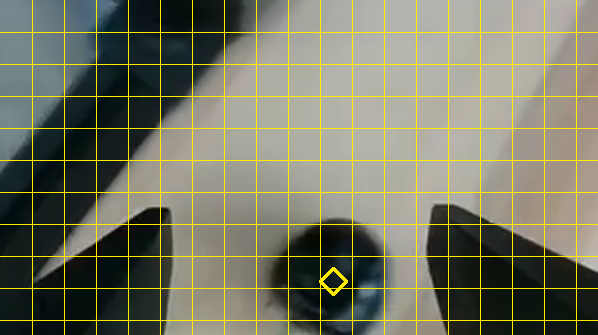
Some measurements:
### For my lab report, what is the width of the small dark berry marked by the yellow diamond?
25mm

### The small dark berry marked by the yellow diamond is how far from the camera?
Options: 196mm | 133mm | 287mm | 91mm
133mm

